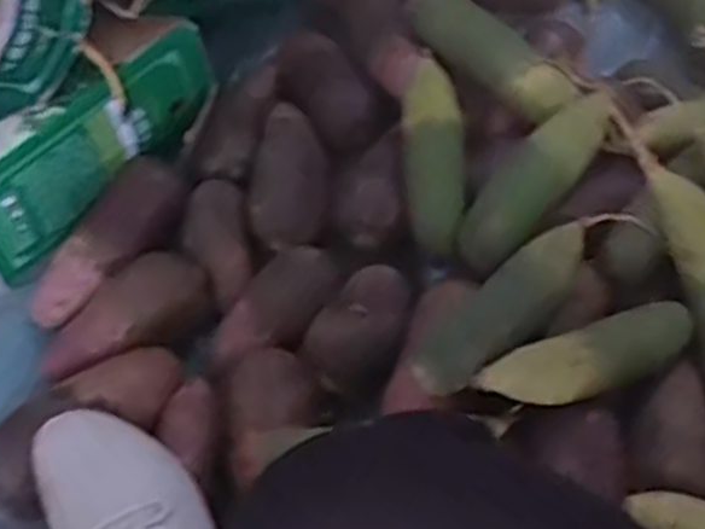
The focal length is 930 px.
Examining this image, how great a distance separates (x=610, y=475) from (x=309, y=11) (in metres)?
0.602

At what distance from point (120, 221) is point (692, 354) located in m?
0.491

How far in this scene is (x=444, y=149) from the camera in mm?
814

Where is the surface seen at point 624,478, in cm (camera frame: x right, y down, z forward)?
(20.8, 16.4, 70.3)

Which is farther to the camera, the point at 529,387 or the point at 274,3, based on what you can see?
the point at 274,3

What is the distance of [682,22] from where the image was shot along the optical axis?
98.8 centimetres

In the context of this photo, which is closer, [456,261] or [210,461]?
[210,461]

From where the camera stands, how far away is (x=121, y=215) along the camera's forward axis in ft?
2.656

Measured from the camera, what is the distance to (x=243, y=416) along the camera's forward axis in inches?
28.00

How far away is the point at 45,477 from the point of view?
25.04 inches

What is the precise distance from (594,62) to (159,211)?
54.8 cm

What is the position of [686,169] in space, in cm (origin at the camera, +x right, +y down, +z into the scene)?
(28.7, -8.2, 78.9)

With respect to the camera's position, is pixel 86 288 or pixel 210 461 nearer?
pixel 210 461

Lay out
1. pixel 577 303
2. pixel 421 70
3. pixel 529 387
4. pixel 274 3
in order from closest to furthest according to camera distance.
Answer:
pixel 529 387 → pixel 577 303 → pixel 421 70 → pixel 274 3

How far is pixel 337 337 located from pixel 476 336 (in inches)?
4.97

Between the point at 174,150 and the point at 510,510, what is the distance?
2.078 feet

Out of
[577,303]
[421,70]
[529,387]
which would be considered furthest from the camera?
[421,70]

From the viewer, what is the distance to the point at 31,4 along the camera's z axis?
0.702 m

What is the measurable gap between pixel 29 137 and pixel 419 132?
0.325 m

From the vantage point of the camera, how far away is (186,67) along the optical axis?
0.859 metres

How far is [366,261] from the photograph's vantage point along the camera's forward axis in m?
0.802

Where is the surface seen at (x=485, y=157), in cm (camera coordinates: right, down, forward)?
(12.3, -9.9, 85.6)

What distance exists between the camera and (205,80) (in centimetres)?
88.2
